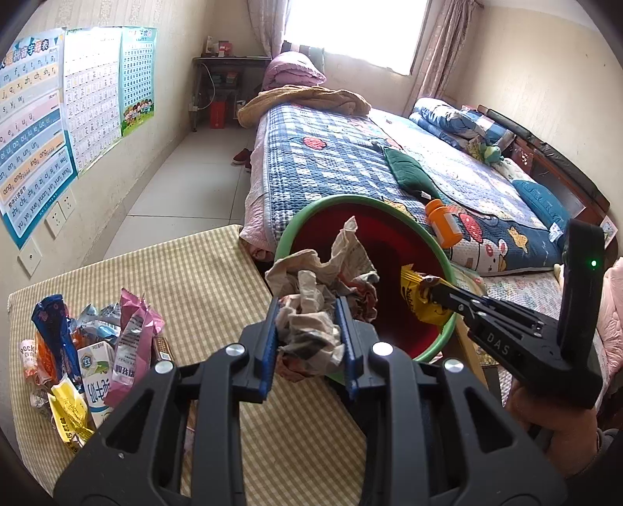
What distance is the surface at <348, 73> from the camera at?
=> Somewhere near 6.8 feet.
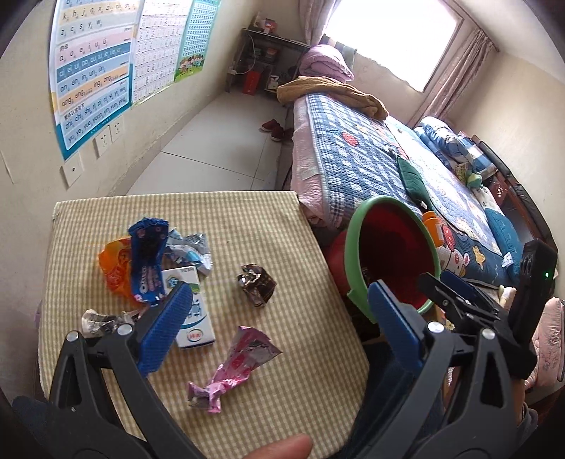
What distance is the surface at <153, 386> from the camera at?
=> Somewhere near 0.6 feet.
